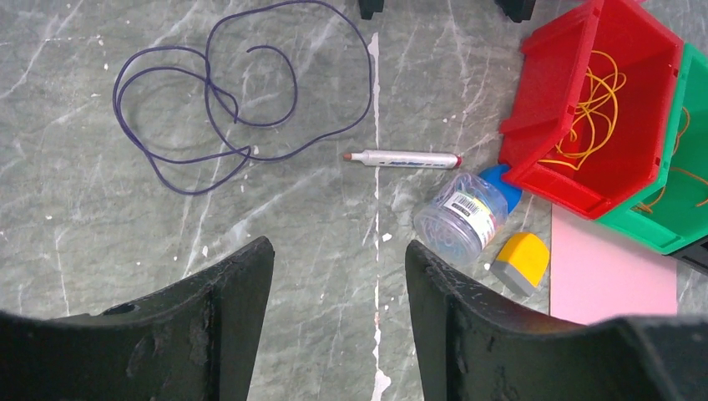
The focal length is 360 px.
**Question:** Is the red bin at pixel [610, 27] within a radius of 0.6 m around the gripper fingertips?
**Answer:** yes

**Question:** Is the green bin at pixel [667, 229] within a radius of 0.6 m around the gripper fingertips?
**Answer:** yes

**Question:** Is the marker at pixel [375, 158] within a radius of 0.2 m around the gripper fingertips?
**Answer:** yes

